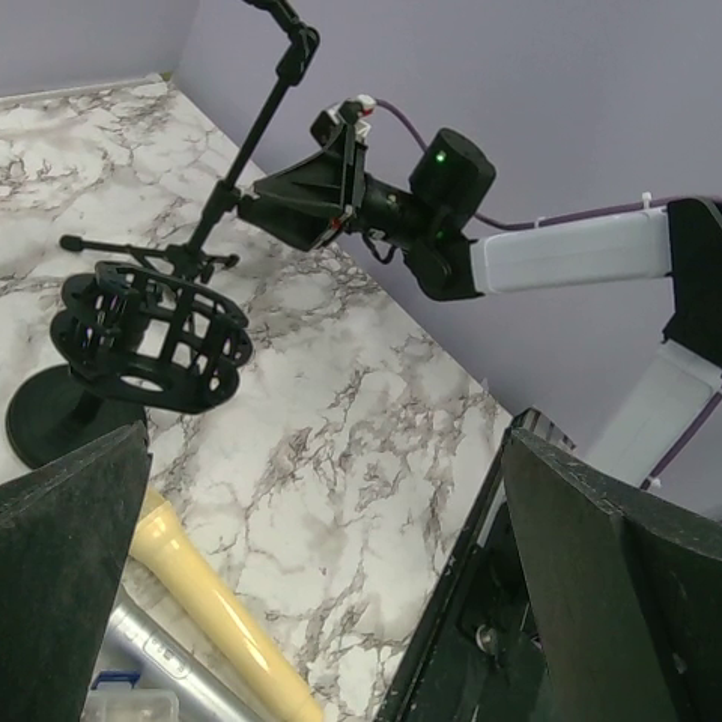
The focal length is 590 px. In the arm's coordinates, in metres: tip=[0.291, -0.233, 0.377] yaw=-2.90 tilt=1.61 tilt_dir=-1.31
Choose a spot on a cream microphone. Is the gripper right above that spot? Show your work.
Cream microphone: at (161, 548)
Where the gripper would land: (49, 717)
Error right in the picture ~ 0.038 m
Error up in the picture ~ 0.109 m
Picture right, in the arm's axes = (cos(yaw), sin(yaw)) = (cos(-2.90), sin(-2.90)) = (-0.971, -0.239)
Picture up, in the arm's axes = (-sin(yaw), cos(yaw)) = (0.239, -0.971)
Move = error right * picture right + error up * picture up = 0.038 * (-0.971, -0.239) + 0.109 * (0.239, -0.971) = (-0.011, -0.115) m
Goal = tip + move = (0.291, -0.233) + (-0.011, -0.115) = (0.280, -0.348) m
Length of the move = sqrt((-0.011)**2 + (-0.115)**2) = 0.116 m
Lined up (within 0.02 m)? 0.116 >= 0.02, so no
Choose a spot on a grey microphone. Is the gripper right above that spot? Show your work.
Grey microphone: at (136, 635)
Where the gripper would land: (49, 717)
Error right in the picture ~ 0.035 m
Error up in the picture ~ 0.047 m
Picture right, in the arm's axes = (cos(yaw), sin(yaw)) = (cos(-2.90), sin(-2.90)) = (-0.971, -0.239)
Picture up, in the arm's axes = (-sin(yaw), cos(yaw)) = (0.239, -0.971)
Move = error right * picture right + error up * picture up = 0.035 * (-0.971, -0.239) + 0.047 * (0.239, -0.971) = (-0.023, -0.054) m
Goal = tip + move = (0.291, -0.233) + (-0.023, -0.054) = (0.268, -0.287) m
Length of the move = sqrt((-0.023)**2 + (-0.054)**2) = 0.059 m
Lined up (within 0.02 m)? 0.059 >= 0.02, so no
